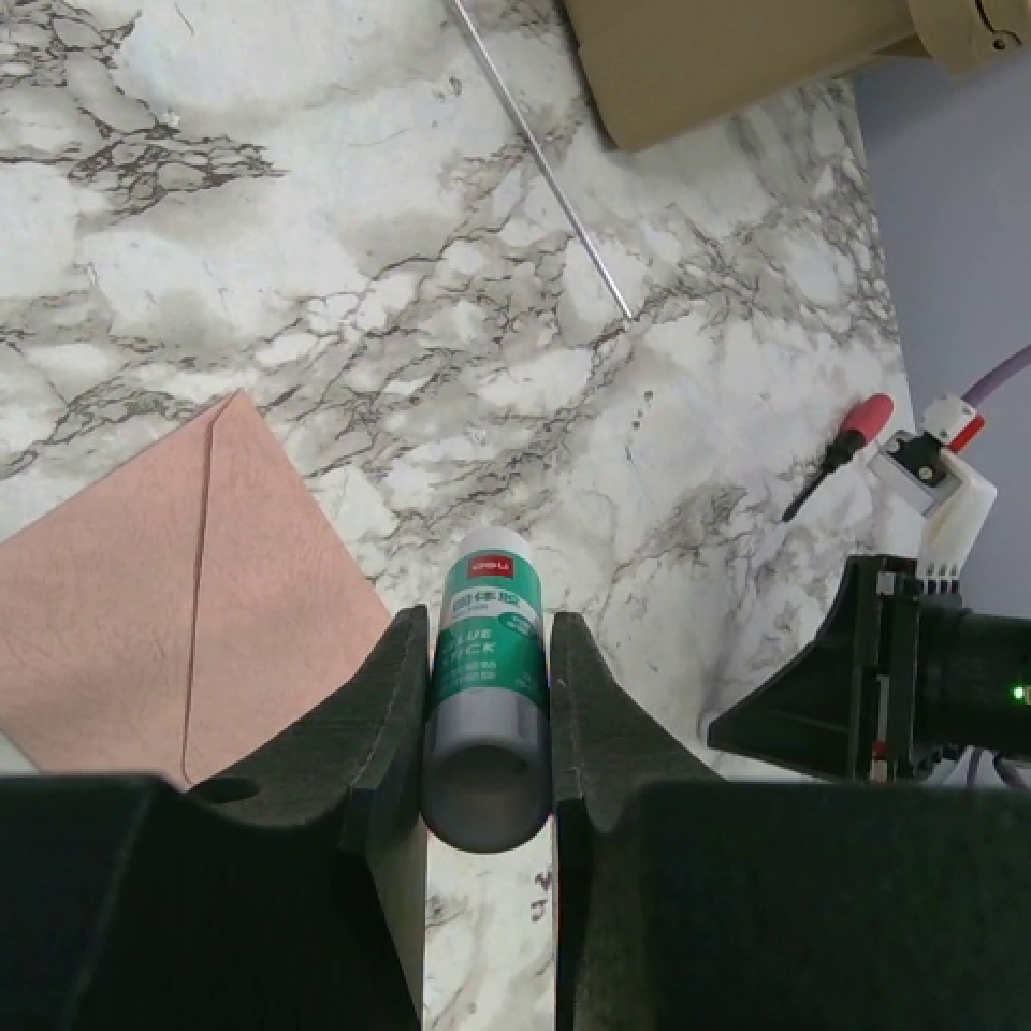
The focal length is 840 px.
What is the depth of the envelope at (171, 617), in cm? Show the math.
Actual span ≈ 10.9 cm
Edges: (3, 727), (325, 518)
Span in pixels = √((325 - 3)² + (727 - 518)²) = 384 px
Distance from the camera = focal length · actual span / span in pixels = 840 · 10.9 / 384 = 23.8 cm
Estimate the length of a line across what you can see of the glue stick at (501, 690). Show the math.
Actual span ≈ 1.4 cm
Edges: (430, 690), (546, 690)
Span in pixels = 546 - 430 = 116 px
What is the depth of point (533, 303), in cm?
36.9
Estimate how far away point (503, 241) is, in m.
0.359
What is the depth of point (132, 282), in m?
0.243
